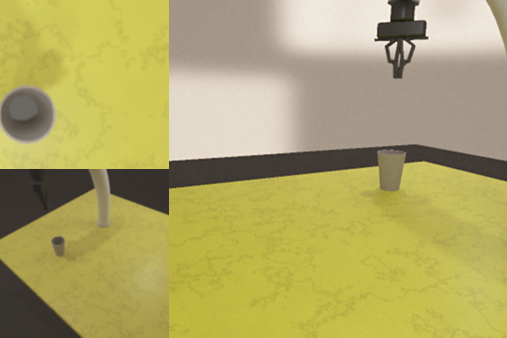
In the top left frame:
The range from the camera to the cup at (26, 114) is 43 centimeters.
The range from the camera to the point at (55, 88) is 44 centimeters.
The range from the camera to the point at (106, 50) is 46 centimeters.
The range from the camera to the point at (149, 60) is 48 centimeters.
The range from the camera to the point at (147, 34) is 48 centimeters.
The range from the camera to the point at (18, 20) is 43 centimeters.
